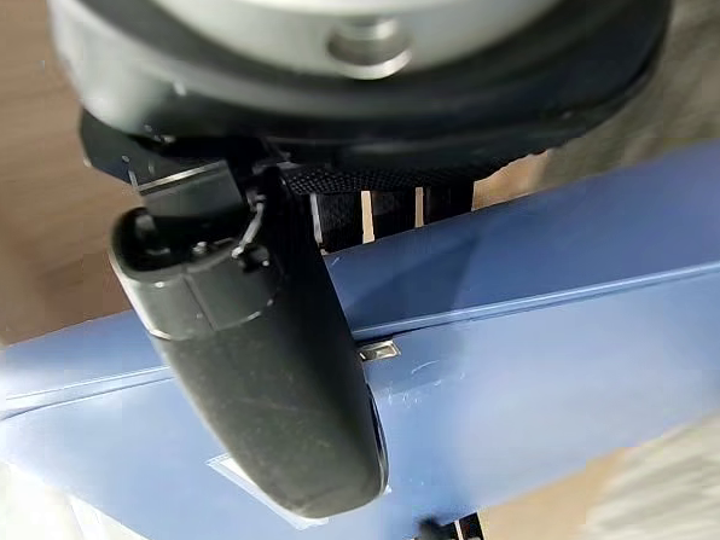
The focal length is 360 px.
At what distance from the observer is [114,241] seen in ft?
0.19

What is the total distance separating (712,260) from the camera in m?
0.11

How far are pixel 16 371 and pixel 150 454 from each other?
0.175 feet

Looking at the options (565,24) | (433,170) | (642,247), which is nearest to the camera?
(565,24)

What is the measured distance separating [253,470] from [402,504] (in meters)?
0.15

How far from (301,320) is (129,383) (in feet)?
0.28

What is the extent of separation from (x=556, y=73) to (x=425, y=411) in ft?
0.38

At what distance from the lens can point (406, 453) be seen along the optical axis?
15.5 centimetres

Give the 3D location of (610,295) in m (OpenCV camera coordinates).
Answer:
(0.073, 0.008, 0.110)

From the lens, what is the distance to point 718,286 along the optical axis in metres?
0.12

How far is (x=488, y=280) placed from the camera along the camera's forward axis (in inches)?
4.22

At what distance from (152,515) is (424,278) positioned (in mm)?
168

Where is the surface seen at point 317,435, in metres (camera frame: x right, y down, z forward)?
(-0.009, 0.034, 0.073)

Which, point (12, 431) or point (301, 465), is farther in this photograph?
point (12, 431)

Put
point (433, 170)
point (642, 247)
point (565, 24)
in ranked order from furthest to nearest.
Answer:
point (642, 247)
point (433, 170)
point (565, 24)

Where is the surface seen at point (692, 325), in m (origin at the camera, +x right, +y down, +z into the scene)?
(0.111, 0.019, 0.126)

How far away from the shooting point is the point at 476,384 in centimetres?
13.0

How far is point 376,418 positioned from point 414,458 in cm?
8.8

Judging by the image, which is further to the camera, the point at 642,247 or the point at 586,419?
the point at 586,419

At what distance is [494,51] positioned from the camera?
0.05m

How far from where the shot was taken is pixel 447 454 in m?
0.16

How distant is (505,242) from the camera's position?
4.35 inches

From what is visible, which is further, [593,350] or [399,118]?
[593,350]
